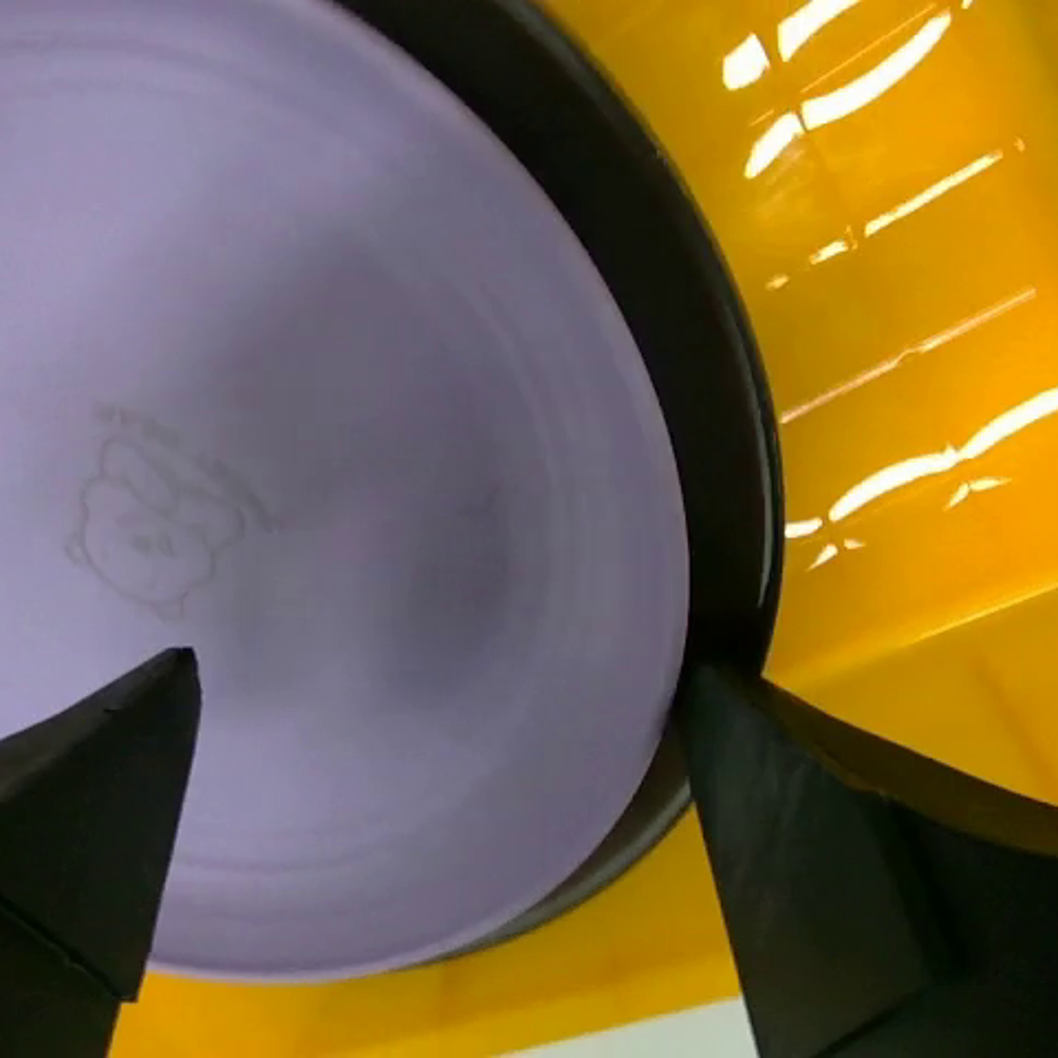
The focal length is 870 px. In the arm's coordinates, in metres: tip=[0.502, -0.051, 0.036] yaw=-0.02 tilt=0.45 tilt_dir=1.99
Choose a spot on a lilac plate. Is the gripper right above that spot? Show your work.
Lilac plate: at (217, 483)
Spot straight below the gripper: (449, 637)
Gap right in the image ≈ -0.042 m
Gap up in the image ≈ 0.026 m
Image right, in the arm's axes = (cos(yaw), sin(yaw)) = (cos(-0.02), sin(-0.02)) = (1.000, -0.020)
Image up, in the arm's axes = (-sin(yaw), cos(yaw)) = (0.020, 1.000)
Move = gap right × image right + gap up × image up = -0.042 × (1.000, -0.020) + 0.026 × (0.020, 1.000) = (-0.041, 0.027) m
Target = tip + move = (0.502, -0.051) + (-0.041, 0.027) = (0.461, -0.024) m
Length of the move = √((-0.041)² + 0.027²) = 0.049 m
Lined up (within 0.02 m)? 0.049 ≥ 0.02, so no
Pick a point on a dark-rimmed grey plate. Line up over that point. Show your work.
Dark-rimmed grey plate: at (713, 466)
Spot straight below the gripper: (449, 637)
Gap right in the image ≈ 0.041 m
Gap up in the image ≈ 0.039 m
Image right, in the arm's axes = (cos(yaw), sin(yaw)) = (cos(-0.02), sin(-0.02)) = (1.000, -0.020)
Image up, in the arm's axes = (-sin(yaw), cos(yaw)) = (0.020, 1.000)
Move = gap right × image right + gap up × image up = 0.041 × (1.000, -0.020) + 0.039 × (0.020, 1.000) = (0.042, 0.038) m
Target = tip + move = (0.502, -0.051) + (0.042, 0.038) = (0.544, -0.013) m
Length of the move = √(0.042² + 0.038²) = 0.057 m
Lined up already (within 0.02 m)? 0.057 ≥ 0.02, so no
